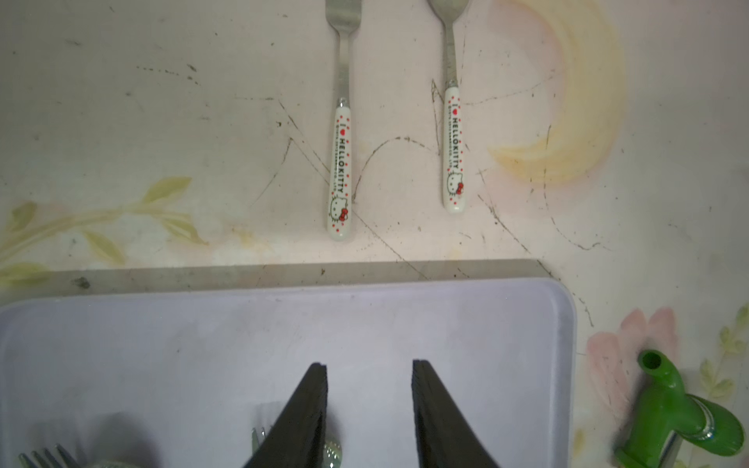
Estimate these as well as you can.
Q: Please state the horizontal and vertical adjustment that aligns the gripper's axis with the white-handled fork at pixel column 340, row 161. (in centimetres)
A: 1.9 centimetres to the left and 4.8 centimetres up
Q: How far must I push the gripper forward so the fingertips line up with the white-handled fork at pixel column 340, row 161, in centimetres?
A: 10.7 centimetres
